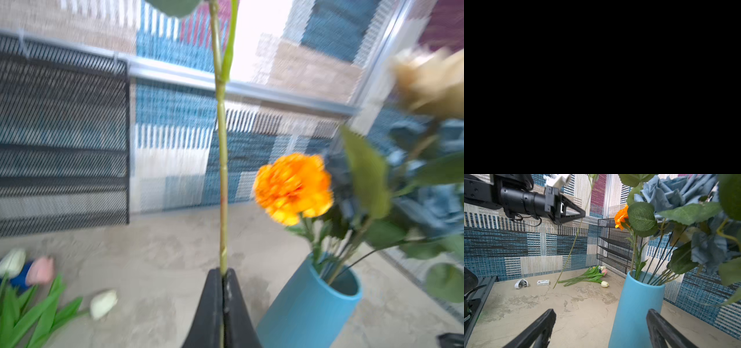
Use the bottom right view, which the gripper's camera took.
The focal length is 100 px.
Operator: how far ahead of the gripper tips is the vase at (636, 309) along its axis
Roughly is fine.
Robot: About 59 mm.
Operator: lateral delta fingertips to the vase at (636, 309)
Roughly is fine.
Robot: 67 mm right, approximately.
